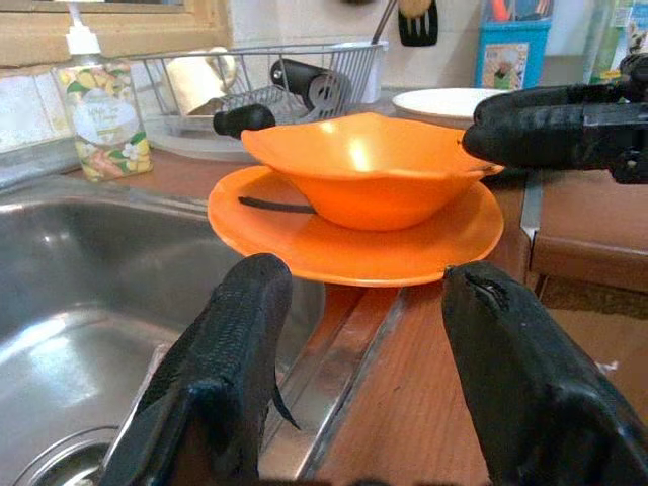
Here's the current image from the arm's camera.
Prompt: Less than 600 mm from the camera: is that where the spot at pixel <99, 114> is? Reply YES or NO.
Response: YES

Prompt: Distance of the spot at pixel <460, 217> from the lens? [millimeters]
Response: That's 307 mm.

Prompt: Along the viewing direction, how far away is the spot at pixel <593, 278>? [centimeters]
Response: It's roughly 31.9 cm from the lens.

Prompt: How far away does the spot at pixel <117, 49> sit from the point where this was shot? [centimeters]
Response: Somewhere near 57.5 cm.

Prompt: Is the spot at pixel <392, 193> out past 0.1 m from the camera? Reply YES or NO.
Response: YES

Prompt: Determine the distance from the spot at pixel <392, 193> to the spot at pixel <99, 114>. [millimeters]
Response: That's roughly 355 mm.

